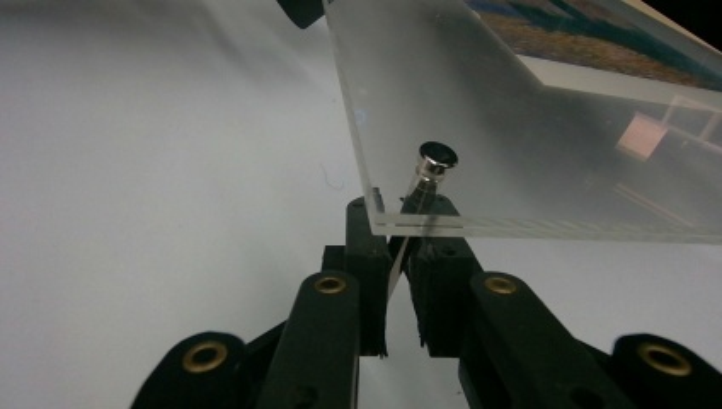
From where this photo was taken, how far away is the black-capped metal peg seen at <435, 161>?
I'd say 8.3 centimeters.
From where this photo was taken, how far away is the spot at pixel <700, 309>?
I'd say 16.9 centimeters.
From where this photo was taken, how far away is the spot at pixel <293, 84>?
I'd say 20.7 centimeters.
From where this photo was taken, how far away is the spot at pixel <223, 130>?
I'd say 17.9 centimeters.
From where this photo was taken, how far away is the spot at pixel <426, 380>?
I'd say 13.0 centimeters.
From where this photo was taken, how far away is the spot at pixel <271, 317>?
I'd say 13.3 centimeters.
